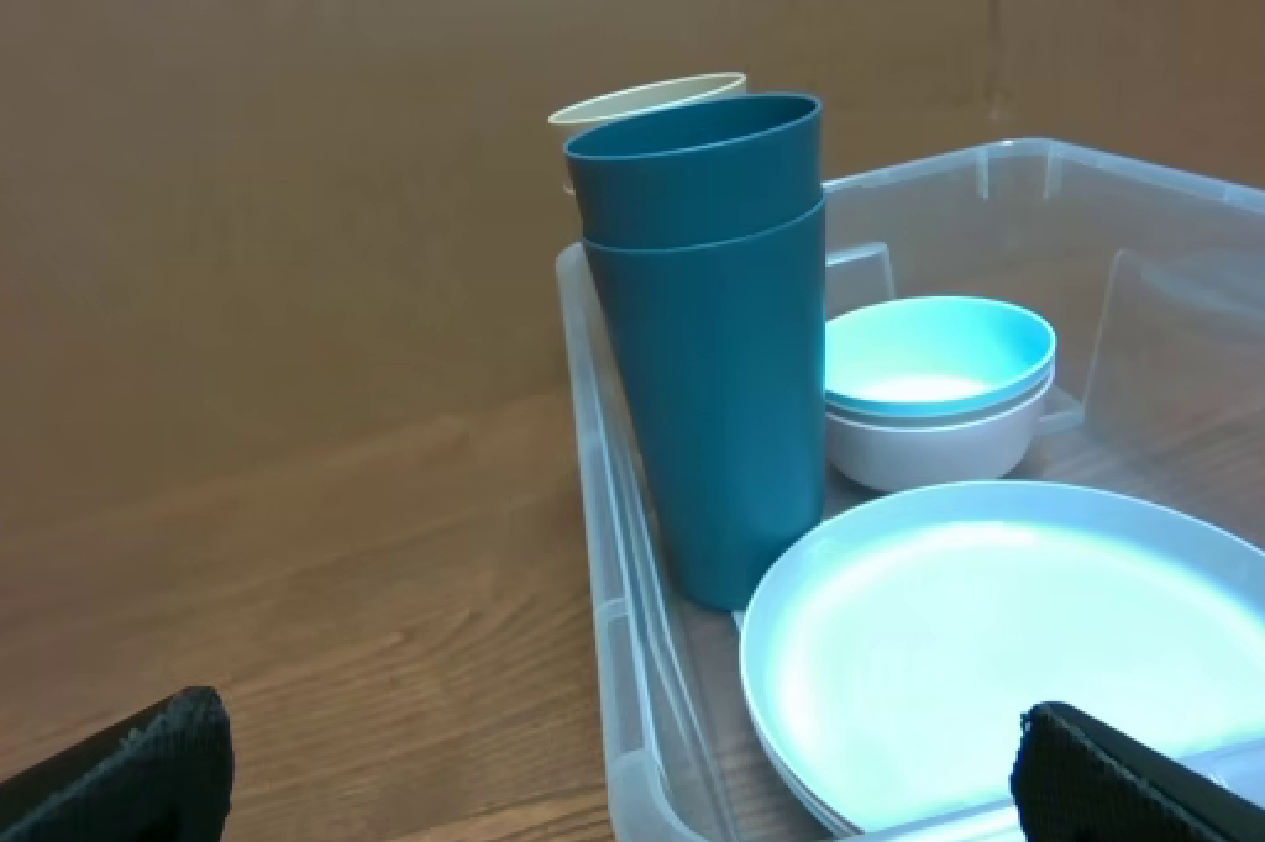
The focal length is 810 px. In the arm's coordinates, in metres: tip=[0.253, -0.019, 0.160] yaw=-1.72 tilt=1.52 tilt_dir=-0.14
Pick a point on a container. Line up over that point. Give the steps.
Container: pixel (1224, 295)
Where the gripper would land: below the picture
Gap right in the picture ≈ 0.238 m
Gap up in the picture ≈ 0.252 m
Picture right, in the arm's axes = (cos(yaw), sin(yaw)) = (cos(-1.72), sin(-1.72)) = (-0.149, -0.989)
Picture up, in the arm's axes = (-sin(yaw), cos(yaw)) = (0.989, -0.149)
Move = gap right × picture right + gap up × picture up = 0.238 × (-0.149, -0.989) + 0.252 × (0.989, -0.149) = (0.214, -0.273) m
New position = tip + move = (0.253, -0.019) + (0.214, -0.273) = (0.467, -0.292) m
Distance to move = √(0.214² + (-0.273)²) = 0.347 m
Lined up before the move (within 0.02 m)? 0.347 ≥ 0.02, so no
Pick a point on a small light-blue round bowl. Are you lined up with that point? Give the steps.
Small light-blue round bowl: pixel (932, 356)
Where the gripper would land: below the picture
Gap right in the picture ≈ 0.144 m
Gap up in the picture ≈ 0.338 m
Picture right, in the arm's axes = (cos(yaw), sin(yaw)) = (cos(-1.72), sin(-1.72)) = (-0.149, -0.989)
Picture up, in the arm's axes = (-sin(yaw), cos(yaw)) = (0.989, -0.149)
Move = gap right × picture right + gap up × picture up = 0.144 × (-0.149, -0.989) + 0.338 × (0.989, -0.149) = (0.313, -0.193) m
New position = tip + move = (0.253, -0.019) + (0.313, -0.193) = (0.566, -0.212) m
Distance to move = √(0.313² + (-0.193)²) = 0.368 m
Lined up (within 0.02 m)? 0.368 ≥ 0.02, so no
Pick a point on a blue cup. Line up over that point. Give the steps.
Blue cup: pixel (695, 174)
Where the gripper would land: below the picture
Gap right in the picture ≈ 0.027 m
Gap up in the picture ≈ 0.186 m
Picture right, in the arm's axes = (cos(yaw), sin(yaw)) = (cos(-1.72), sin(-1.72)) = (-0.149, -0.989)
Picture up, in the arm's axes = (-sin(yaw), cos(yaw)) = (0.989, -0.149)
Move = gap right × picture right + gap up × picture up = 0.027 × (-0.149, -0.989) + 0.186 × (0.989, -0.149) = (0.180, -0.054) m
New position = tip + move = (0.253, -0.019) + (0.180, -0.054) = (0.433, -0.073) m
Distance to move = √(0.180² + (-0.054)²) = 0.188 m
Lined up before the move (within 0.02 m)? 0.188 ≥ 0.02, so no
